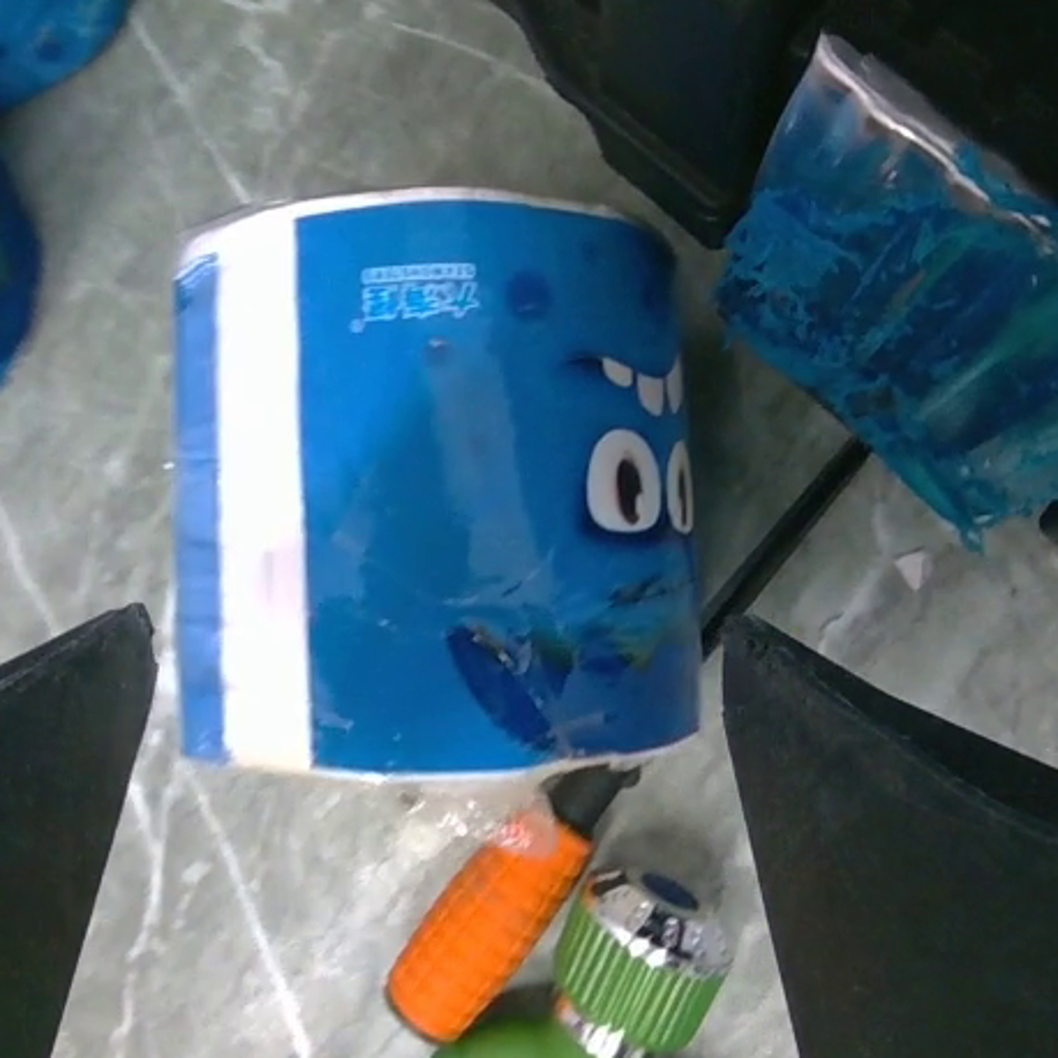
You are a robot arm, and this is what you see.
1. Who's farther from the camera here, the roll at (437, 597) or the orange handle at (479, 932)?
orange handle
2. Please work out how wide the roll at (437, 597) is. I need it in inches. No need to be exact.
4
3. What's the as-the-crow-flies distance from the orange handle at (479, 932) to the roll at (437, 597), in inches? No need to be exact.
5
